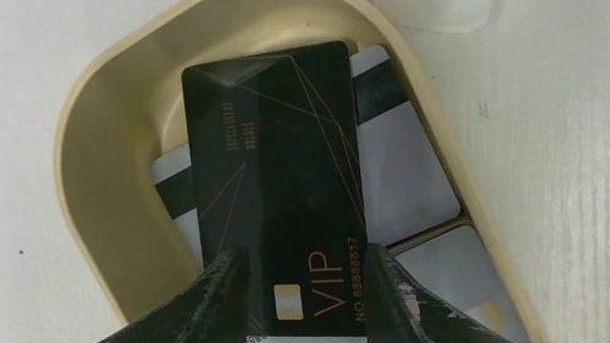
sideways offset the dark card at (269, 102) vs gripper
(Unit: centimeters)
left by 0.9 centimetres
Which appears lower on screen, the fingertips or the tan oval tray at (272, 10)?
the fingertips
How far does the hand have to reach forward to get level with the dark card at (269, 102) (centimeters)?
3.0 centimetres
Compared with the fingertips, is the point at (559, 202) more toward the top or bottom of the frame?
top
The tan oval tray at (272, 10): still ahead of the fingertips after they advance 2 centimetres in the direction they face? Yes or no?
yes
